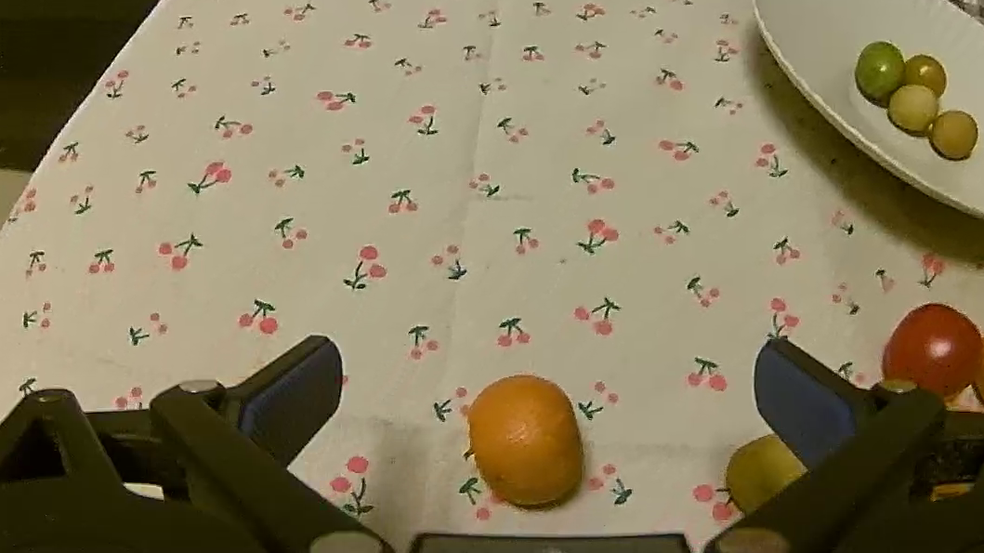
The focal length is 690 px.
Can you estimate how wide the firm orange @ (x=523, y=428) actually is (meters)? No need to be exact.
0.03 m.
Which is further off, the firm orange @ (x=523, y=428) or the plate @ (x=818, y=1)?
The plate.
